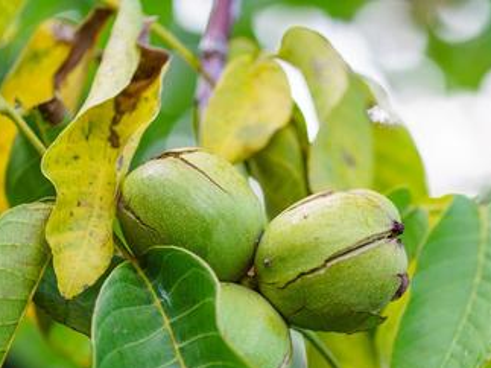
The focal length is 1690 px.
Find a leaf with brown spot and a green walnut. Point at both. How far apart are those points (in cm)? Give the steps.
Leaf with brown spot: pixel (41, 87), depth ≈ 63.1 cm
Green walnut: pixel (333, 260), depth ≈ 51.9 cm
Offset in the image plane ≈ 13.4 cm
Depth offset = 63.1 - 51.9 = 11.2 cm
Straight-line distance = √(offset in the image plane² + depth offset²) = √(13.4² + 11.2²) = 17.5 cm
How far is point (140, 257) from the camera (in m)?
0.52
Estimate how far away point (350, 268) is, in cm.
52.2
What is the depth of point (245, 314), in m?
0.51
